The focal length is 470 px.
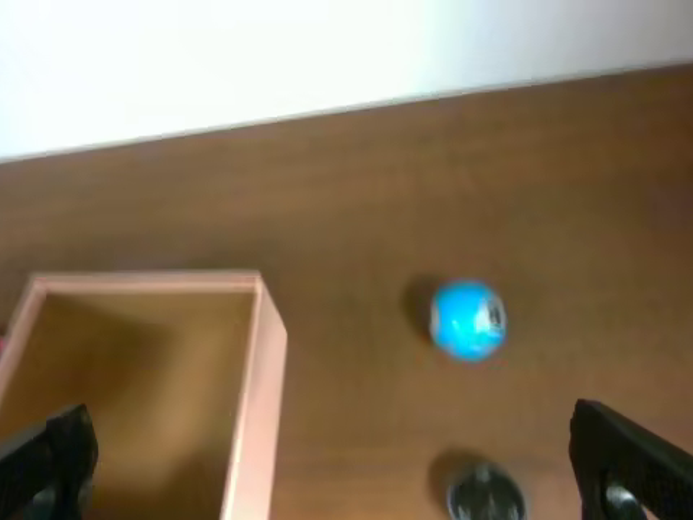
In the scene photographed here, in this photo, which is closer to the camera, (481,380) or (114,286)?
(114,286)

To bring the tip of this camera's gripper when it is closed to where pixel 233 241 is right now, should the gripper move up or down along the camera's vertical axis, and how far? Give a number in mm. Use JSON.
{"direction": "up", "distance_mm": 53}

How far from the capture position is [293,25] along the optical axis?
47.7cm

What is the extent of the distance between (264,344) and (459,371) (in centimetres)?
16.6

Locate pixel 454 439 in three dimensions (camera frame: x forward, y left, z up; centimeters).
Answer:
(36.7, -8.3, -13.9)

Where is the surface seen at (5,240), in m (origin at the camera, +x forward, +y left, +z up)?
(0.513, 0.393, 0.022)

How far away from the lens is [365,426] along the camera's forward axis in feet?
1.24

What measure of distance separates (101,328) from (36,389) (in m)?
0.08

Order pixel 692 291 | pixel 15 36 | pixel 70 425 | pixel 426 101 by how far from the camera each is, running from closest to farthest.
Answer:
pixel 70 425 → pixel 692 291 → pixel 15 36 → pixel 426 101

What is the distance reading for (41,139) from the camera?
563mm

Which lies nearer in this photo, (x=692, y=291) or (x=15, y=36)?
(x=692, y=291)

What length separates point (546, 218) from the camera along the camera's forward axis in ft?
1.53

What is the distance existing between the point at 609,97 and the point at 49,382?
0.64m

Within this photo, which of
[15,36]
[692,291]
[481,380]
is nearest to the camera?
[481,380]

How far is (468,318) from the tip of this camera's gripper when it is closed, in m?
0.28

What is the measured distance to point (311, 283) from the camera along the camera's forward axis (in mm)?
450

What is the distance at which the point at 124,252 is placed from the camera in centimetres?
49.0

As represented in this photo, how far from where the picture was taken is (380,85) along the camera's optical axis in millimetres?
552

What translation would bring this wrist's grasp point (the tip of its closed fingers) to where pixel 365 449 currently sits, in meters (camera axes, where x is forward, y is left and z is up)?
(0.273, -0.021, -0.114)

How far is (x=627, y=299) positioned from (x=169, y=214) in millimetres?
458

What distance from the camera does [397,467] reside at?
1.178ft

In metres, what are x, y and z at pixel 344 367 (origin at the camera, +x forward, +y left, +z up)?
(0.404, 0.002, -0.092)

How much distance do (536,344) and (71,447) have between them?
38.2cm

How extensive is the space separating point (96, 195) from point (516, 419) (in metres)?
0.50

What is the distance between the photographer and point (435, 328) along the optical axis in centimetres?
37.7

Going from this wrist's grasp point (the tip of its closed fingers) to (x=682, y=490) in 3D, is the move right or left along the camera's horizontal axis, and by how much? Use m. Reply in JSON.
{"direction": "right", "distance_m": 0.050}

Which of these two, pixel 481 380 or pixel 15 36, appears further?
pixel 15 36
